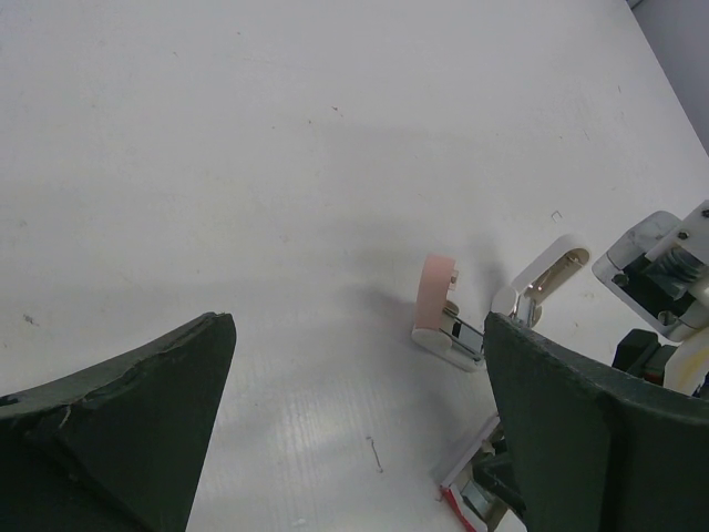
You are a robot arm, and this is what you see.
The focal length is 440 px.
* **which nearer pixel [589, 427] or pixel [205, 417]:** pixel [589, 427]
* **depth at pixel [460, 493]:** 26 cm
* **closer to viewer pixel [202, 98] vs pixel [167, 246]:** pixel [167, 246]
* **estimated depth of pixel [338, 228]:** 29 cm
* **depth at pixel [142, 246]:** 23 cm
* **pixel [142, 246] / pixel [589, 427] distance:** 22 cm
